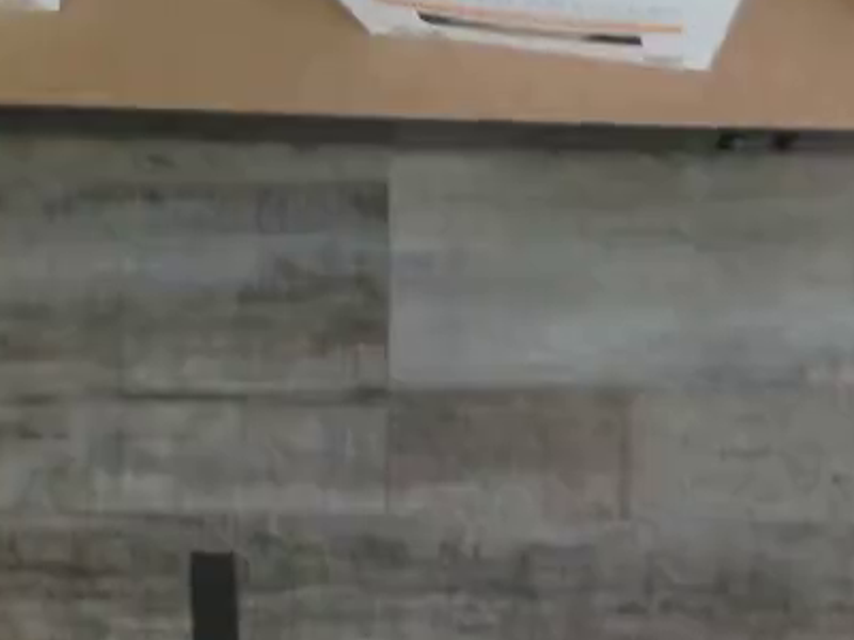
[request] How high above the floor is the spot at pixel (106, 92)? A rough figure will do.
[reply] About 73 mm
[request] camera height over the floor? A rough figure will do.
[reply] About 517 mm
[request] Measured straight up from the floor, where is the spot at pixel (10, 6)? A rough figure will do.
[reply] About 80 mm
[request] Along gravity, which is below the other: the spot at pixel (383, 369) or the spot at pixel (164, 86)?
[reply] The spot at pixel (383, 369)
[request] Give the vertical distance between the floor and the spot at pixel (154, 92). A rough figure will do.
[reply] About 73 mm
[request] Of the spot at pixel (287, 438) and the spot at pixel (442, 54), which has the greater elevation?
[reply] The spot at pixel (442, 54)
